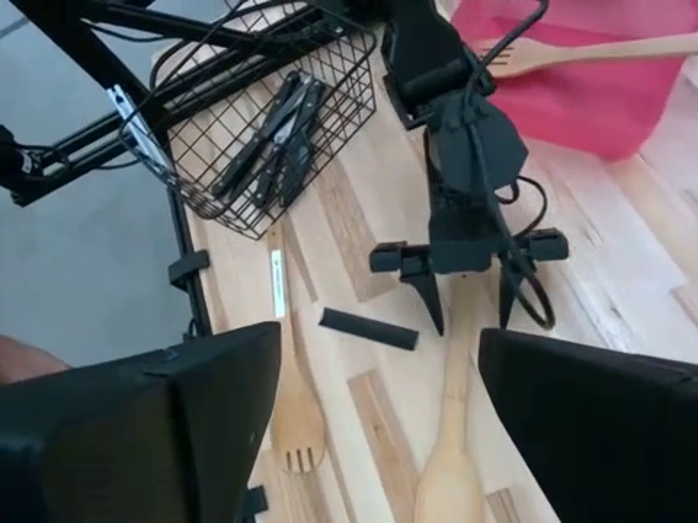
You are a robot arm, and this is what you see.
The nearer to the camera, of the spot at (74, 295) and the spot at (397, 363), is the spot at (397, 363).
The distance from the spot at (252, 411) to the spot at (355, 44) is 70.5 cm.
The distance from the camera to the spot at (215, 304) is 60.3 cm.
The depth at the spot at (53, 269) is 194.1 cm.
